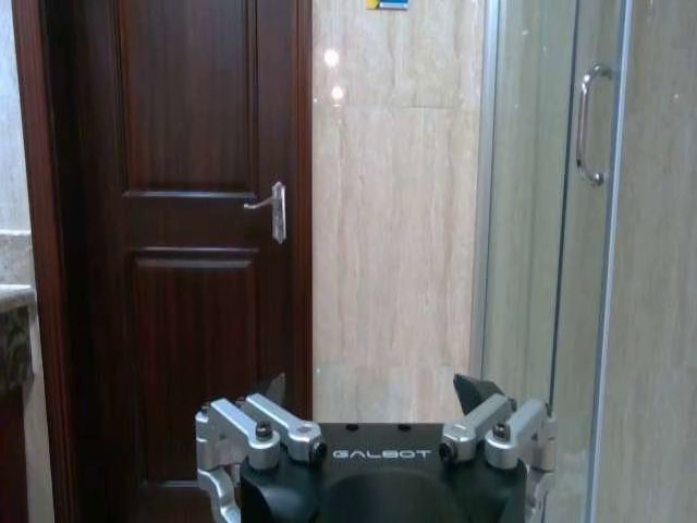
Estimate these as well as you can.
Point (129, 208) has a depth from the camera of 44 inches.
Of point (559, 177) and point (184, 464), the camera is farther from point (184, 464).
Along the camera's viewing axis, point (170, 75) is 43 inches out.
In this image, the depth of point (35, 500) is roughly 42 inches.
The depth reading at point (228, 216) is 44 inches.
